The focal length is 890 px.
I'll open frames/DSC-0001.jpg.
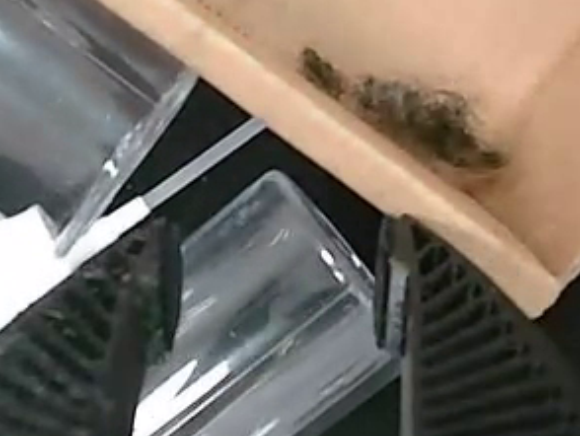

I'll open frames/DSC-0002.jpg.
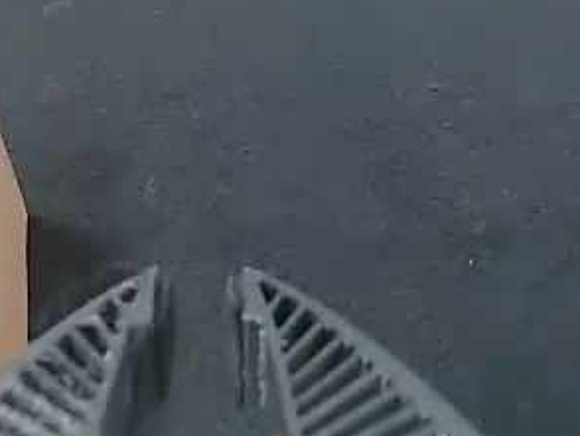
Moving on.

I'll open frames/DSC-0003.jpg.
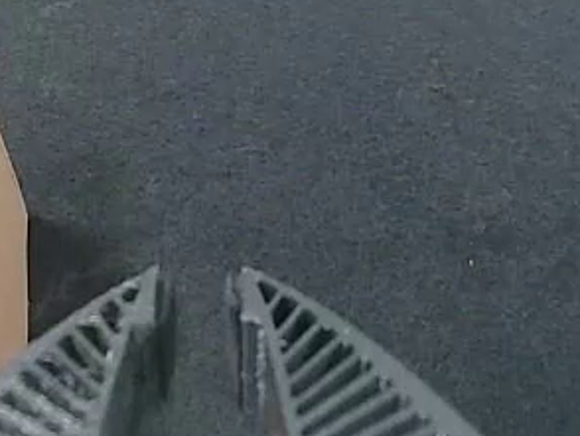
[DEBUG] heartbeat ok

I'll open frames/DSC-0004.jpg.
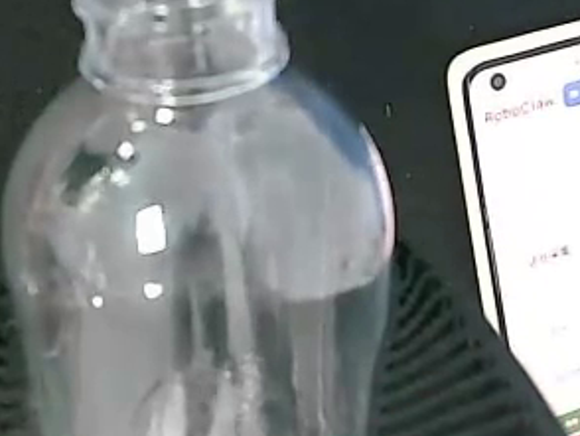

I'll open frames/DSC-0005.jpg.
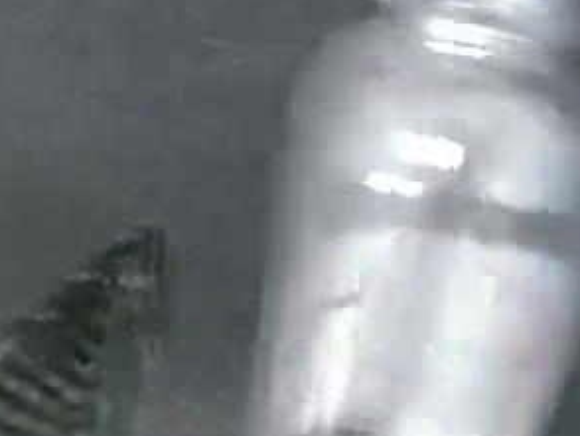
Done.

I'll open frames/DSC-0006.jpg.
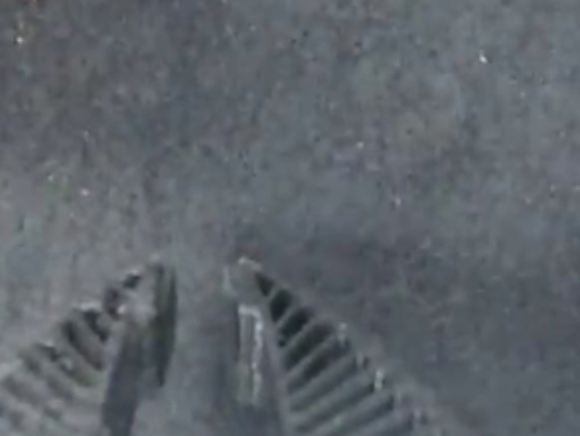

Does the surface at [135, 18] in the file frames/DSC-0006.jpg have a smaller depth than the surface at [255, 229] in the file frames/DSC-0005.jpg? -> yes
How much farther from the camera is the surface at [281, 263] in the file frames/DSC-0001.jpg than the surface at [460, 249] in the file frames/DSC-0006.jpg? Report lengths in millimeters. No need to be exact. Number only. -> 30
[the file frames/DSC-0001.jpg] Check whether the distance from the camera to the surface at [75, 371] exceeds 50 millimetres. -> yes
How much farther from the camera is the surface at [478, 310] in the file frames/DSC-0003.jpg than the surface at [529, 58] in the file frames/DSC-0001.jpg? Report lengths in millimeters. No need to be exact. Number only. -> 79
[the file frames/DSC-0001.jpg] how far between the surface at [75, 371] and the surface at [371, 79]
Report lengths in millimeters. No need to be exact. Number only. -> 86
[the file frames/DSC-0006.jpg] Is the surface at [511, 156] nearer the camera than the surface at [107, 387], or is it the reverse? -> surface at [107, 387]
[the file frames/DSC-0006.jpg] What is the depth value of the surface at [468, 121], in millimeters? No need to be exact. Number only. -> 145
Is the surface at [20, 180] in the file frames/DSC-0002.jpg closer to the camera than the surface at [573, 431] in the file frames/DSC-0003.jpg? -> no
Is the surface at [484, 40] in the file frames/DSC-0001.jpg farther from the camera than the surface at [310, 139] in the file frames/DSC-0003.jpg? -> no
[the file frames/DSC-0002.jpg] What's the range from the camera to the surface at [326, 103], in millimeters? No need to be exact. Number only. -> 295
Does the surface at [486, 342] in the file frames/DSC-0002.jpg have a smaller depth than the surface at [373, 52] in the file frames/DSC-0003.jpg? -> yes
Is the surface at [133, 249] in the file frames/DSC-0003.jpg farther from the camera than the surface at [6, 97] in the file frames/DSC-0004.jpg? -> yes
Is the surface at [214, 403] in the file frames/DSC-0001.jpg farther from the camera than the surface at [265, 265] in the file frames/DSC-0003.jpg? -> no
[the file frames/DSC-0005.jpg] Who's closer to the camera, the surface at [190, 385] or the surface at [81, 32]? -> surface at [81, 32]
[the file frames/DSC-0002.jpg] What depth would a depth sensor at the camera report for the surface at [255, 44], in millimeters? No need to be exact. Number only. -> 314
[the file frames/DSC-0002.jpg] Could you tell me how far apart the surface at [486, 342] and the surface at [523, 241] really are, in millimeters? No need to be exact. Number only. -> 35
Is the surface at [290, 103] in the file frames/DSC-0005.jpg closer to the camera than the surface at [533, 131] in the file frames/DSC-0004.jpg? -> yes
